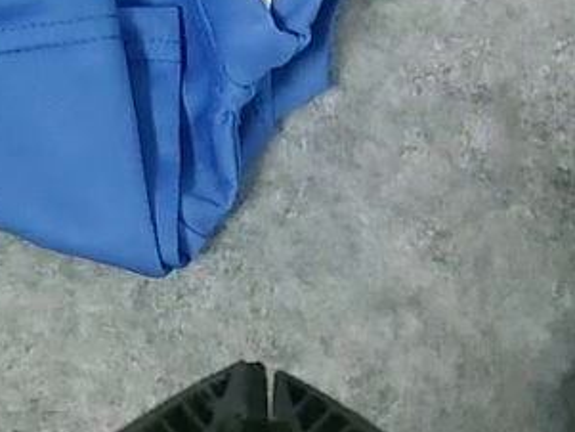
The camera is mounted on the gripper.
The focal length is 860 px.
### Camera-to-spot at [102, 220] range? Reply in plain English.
Close to 265mm.

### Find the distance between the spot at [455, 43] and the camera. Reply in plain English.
Its depth is about 288mm.

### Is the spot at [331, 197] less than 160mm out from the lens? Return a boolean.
False

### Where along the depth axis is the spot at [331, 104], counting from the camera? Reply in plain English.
The camera is 285mm from the spot at [331, 104].

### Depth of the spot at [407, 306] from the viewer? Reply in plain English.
289mm.

